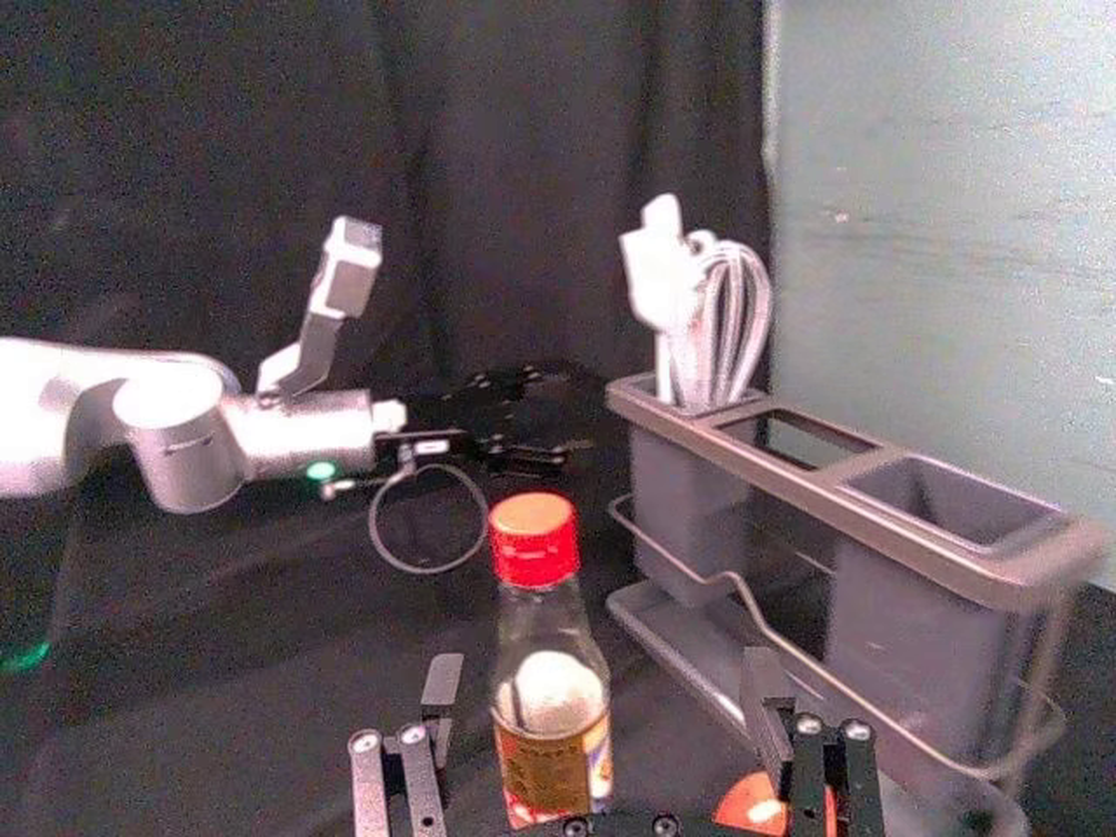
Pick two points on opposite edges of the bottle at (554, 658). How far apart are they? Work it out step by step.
Actual size ≈ 3.9 cm
Opposite edges: (497, 661), (602, 657)
Apparent size = √((602 - 497)² + (661 - 657)²) = 105 px
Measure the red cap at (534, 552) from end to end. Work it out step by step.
Actual size ≈ 3.3 cm
Opposite edges: (529, 494), (537, 586)
Apparent size = √((537 - 529)² + (586 - 494)²) = 92 px
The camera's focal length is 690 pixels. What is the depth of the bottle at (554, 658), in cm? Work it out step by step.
Depth = focal length · actual size / apparent size = 690 · 3.9 / 105 = 25.6 cm
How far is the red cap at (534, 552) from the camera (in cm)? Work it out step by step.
Depth = focal length · actual size / apparent size = 690 · 3.3 / 92 = 24.8 cm
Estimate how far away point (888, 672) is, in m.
0.271
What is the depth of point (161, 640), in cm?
46.1
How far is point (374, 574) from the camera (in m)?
0.513
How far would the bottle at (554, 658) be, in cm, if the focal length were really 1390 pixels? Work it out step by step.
Depth = focal length · actual size / apparent size = 1390 · 3.9 / 105 = 51.6 cm
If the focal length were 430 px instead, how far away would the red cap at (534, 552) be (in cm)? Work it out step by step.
Depth = focal length · actual size / apparent size = 430 · 3.3 / 92 = 15.4 cm
